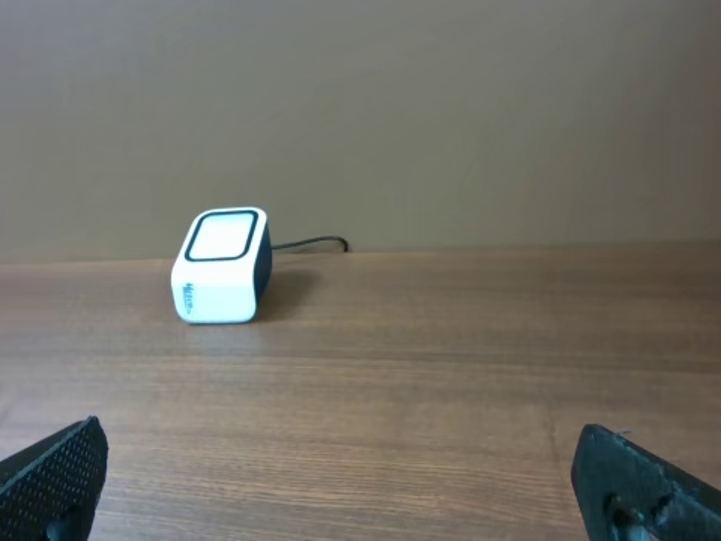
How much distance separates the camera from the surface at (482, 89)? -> 536 mm
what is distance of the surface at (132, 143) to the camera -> 609 mm
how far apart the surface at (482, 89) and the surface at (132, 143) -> 432 mm
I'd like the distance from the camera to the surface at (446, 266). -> 583 mm
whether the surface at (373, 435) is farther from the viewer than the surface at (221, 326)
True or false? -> false
